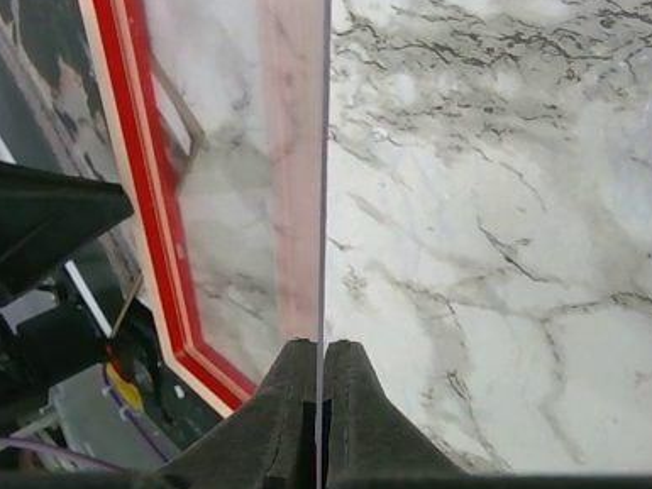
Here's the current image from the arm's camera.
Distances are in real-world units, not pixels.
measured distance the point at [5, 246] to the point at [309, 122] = 19.0 cm
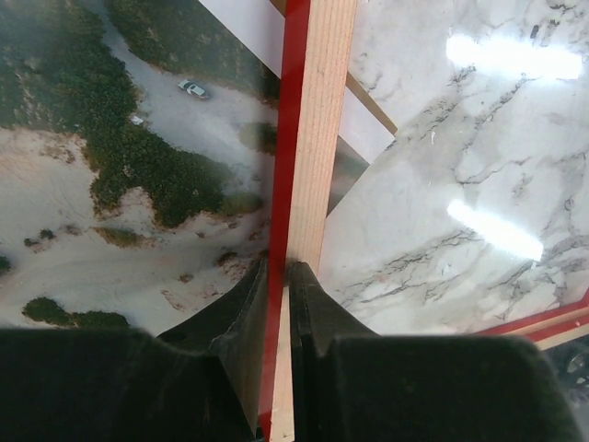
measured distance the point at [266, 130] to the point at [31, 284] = 10.2 cm
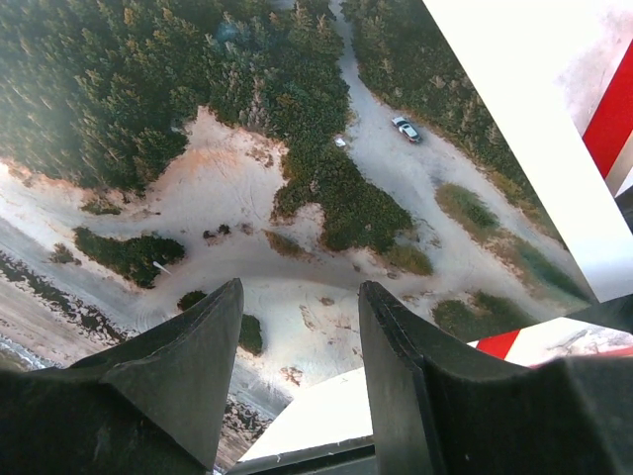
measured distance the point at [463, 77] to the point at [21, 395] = 15.6 cm
